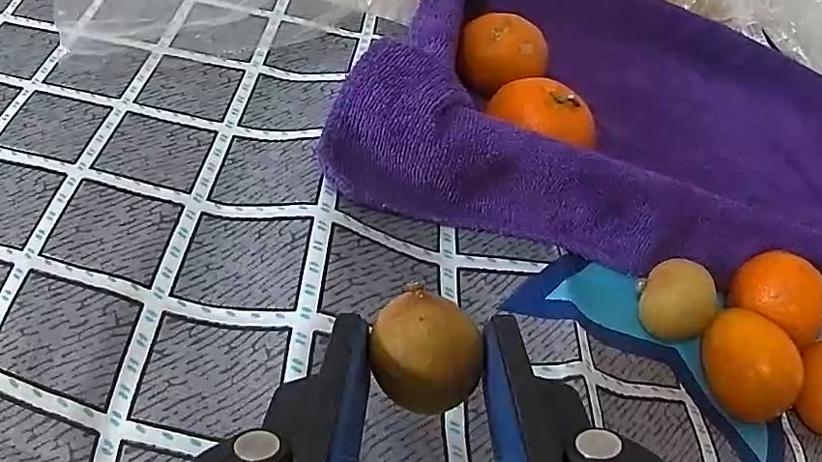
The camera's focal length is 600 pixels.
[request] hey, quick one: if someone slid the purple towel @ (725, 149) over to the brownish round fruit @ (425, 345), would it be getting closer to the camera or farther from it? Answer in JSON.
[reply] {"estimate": "closer"}
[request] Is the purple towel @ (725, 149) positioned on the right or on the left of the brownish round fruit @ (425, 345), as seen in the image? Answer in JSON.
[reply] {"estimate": "right"}
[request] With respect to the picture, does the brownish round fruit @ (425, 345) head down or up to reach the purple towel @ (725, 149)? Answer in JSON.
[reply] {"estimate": "up"}
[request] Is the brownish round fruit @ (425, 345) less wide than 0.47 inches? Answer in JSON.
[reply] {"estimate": false}
